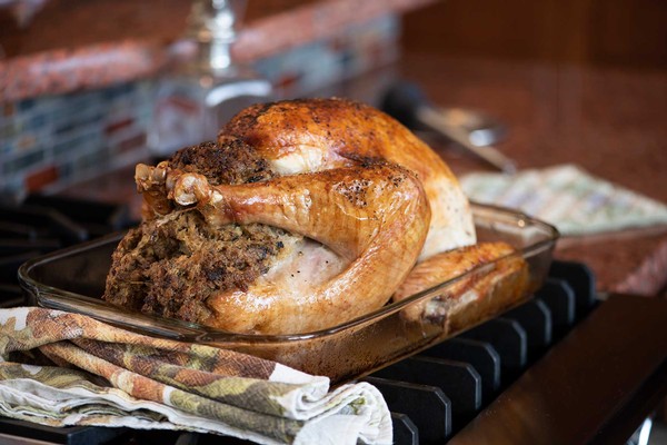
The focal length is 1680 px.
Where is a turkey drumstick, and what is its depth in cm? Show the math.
Position in the image: (321, 216)
Edges: (143, 191), (421, 245)
Size in the image = √((421 - 143)² + (245 - 191)²) = 283 px
True size ≈ 20.3 cm
Distance = focal length · true size / size in the image = 1680 · 20.3 / 283 = 120.5 cm
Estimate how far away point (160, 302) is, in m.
1.17
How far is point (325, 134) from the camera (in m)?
1.27
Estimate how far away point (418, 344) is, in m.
1.27
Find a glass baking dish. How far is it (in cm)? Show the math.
Position in the image: (321, 346)
Edges: (32, 302), (539, 284)
Size in the image = √((539 - 32)² + (302 - 284)²) = 507 px
True size ≈ 37.5 cm
Distance = focal length · true size / size in the image = 1680 · 37.5 / 507 = 124.3 cm
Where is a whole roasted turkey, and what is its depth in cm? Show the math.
Position in the image: (291, 223)
Edges: (115, 256), (461, 193)
Size in the image = √((461 - 115)² + (256 - 193)²) = 352 px
True size ≈ 25.3 cm
Distance = focal length · true size / size in the image = 1680 · 25.3 / 352 = 120.8 cm
